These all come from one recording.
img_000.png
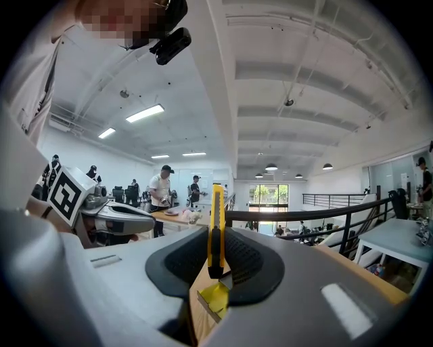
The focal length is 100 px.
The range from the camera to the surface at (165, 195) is 187 cm.
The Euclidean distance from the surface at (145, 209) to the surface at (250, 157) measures 598 cm.
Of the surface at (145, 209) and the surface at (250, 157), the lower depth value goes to the surface at (145, 209).
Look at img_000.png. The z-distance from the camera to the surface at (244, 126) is 379 cm.
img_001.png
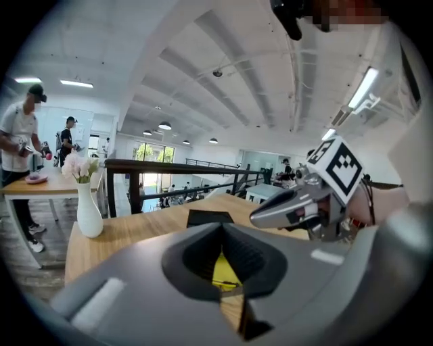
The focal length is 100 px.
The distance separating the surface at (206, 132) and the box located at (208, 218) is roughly 729 cm.
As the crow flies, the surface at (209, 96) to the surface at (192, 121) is 255 cm.
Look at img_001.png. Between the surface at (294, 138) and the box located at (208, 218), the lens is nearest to the box located at (208, 218).
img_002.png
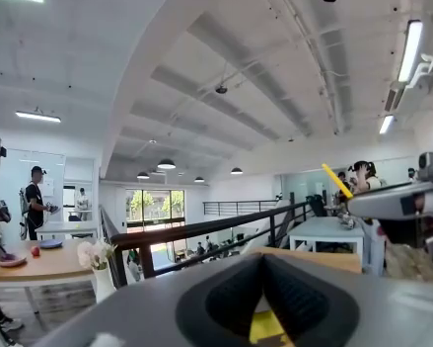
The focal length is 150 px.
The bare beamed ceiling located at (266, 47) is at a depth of 202 cm.
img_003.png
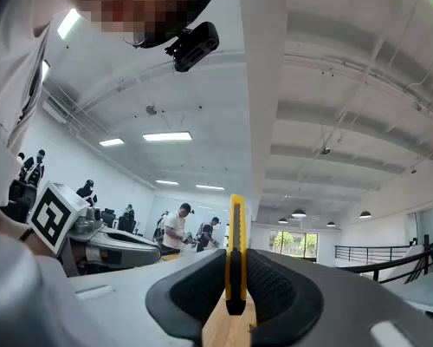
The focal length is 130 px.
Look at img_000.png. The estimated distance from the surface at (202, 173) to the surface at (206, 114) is 313 cm.
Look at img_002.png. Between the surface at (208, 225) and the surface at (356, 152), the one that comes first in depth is the surface at (208, 225).
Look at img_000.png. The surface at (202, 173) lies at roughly 555 cm from the camera.
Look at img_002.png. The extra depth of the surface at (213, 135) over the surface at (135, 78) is 448 cm.
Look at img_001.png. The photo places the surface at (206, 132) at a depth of 698 cm.
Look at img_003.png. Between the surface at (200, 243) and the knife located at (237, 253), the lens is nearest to the knife located at (237, 253).
